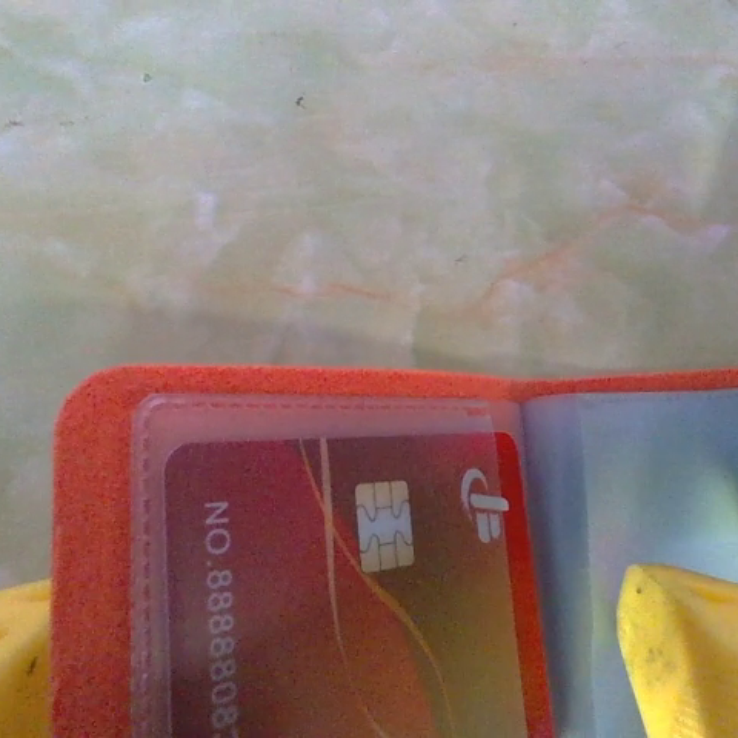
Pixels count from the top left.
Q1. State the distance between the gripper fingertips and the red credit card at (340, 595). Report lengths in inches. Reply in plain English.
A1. The distance from the fingertips to the red credit card at (340, 595) is 1 inch.

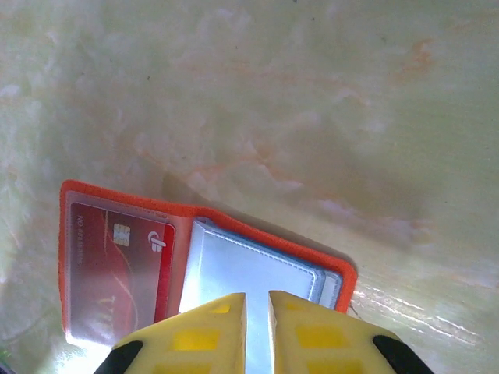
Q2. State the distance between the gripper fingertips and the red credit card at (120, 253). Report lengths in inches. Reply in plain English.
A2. The distance from the fingertips to the red credit card at (120, 253) is 3 inches.

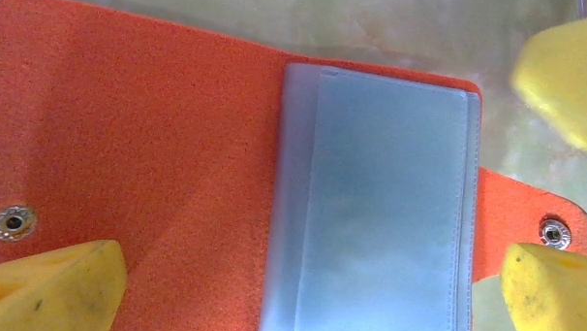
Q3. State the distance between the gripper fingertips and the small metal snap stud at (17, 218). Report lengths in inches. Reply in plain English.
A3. The distance from the fingertips to the small metal snap stud at (17, 218) is 3 inches.

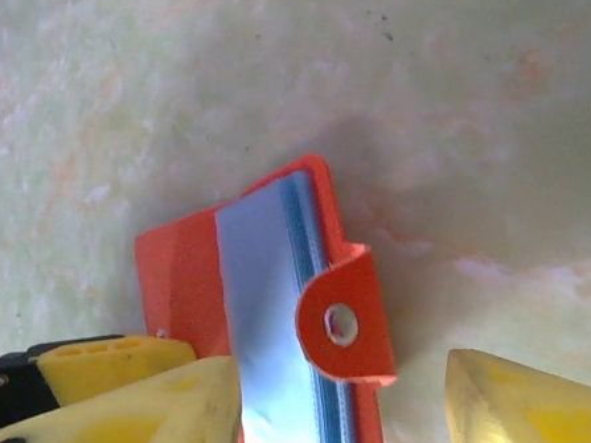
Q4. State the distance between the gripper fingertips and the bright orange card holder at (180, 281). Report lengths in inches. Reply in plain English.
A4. The distance from the fingertips to the bright orange card holder at (180, 281) is 6 inches.

